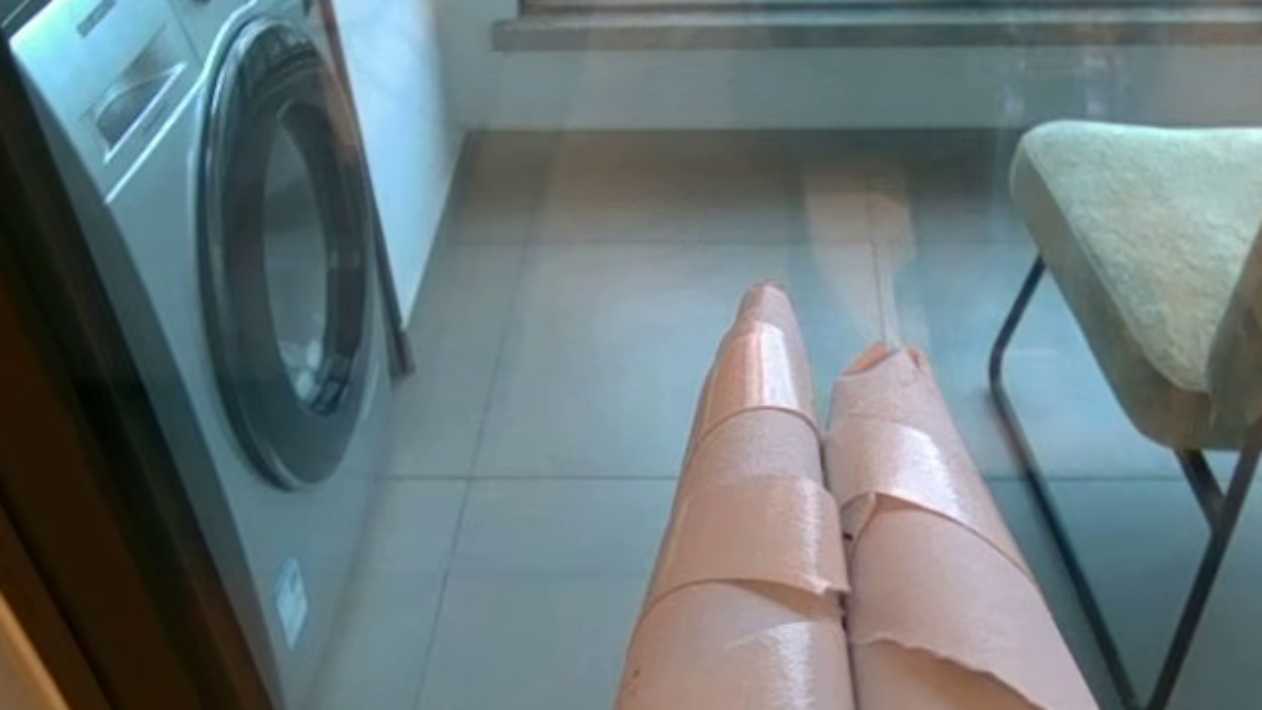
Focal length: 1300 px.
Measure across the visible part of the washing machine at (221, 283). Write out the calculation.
True size ~ 17.2 cm
Edges: (119, 323), (373, 225)
Size in the image = sqrt((373 - 119)**2 + (323 - 225)**2) = 272 px
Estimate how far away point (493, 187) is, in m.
0.781
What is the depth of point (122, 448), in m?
0.836
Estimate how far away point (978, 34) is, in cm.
69.0
